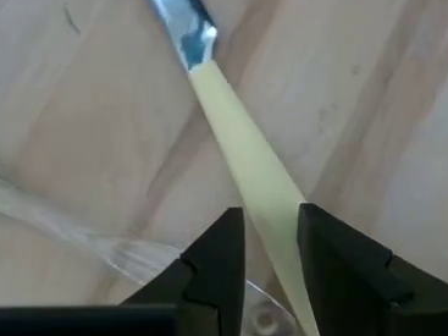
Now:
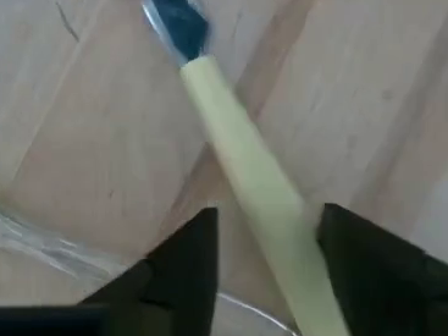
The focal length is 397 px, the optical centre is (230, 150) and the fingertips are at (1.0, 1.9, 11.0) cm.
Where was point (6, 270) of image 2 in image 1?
[5, 232]
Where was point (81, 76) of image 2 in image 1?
[80, 63]
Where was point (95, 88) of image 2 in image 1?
[92, 72]
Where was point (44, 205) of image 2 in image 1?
[42, 174]
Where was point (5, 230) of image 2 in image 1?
[7, 196]
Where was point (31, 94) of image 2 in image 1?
[36, 80]
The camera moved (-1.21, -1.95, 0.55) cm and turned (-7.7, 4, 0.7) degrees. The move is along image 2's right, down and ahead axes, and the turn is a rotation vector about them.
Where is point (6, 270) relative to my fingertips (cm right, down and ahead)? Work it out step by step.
Same point in image 1: (5, 232)
Lens distortion: small
Without the rotation = (5, 232) rotated by (7.7, -4, -0.7) degrees = (-28, 183)
Disparity in y = 183 - 270 = -87 px
Pixels from centre = 183 - 150 = 33 px
Depth = (focal length * move down - pixels from centre * move ahead) / disparity = (397 * (-1.95) - 33 * 0.55) / (-87) = (-774.15 - 18.15) / (-87) = -792.3 / (-87) = 9.1 cm
Right of the camera = (x - centre x) * depth / focal length = (6 - 230) * 9.1 / 397 = -5.1 cm
Down from the camera = (y - centre y) * depth / focal length = (270 - 150) * 9.1 / 397 = 2.8 cm
Offset = (right, down, depth) - fingertips = (-5.1, 2.8, 9.1) - (1.0, 1.9, 11.0) = (-6.1, 0.9, -1.9) cm
Would closing now pinch that exact spot? no
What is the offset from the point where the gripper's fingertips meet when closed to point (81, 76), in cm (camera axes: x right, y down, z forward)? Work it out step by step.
Same point in image 1: (80, 63)
Lens distortion: small
Without the rotation = (80, 63) rotated by (7.7, -4, -0.7) degrees = (39, 4)
Disparity in y = 4 - 76 = -72 px
Pixels from centre = 4 - 150 = -146 px
Depth = (focal length * move down - pixels from centre * move ahead) / disparity = (397 * (-1.95) - (-146) * 0.55) / (-72) = (-774.15 - (-80.3)) / (-72) = -693.85 / (-72) = 9.6 cm
Right of the camera = (x - centre x) * depth / focal length = (81 - 230) * 9.6 / 397 = -3.6 cm
Down from the camera = (y - centre y) * depth / focal length = (76 - 150) * 9.6 / 397 = -1.8 cm
Offset = (right, down, depth) - fingertips = (-3.6, -1.8, 9.6) - (1.0, 1.9, 11.0) = (-4.6, -3.7, -1.4) cm
Would closing now pinch that exact spot? no
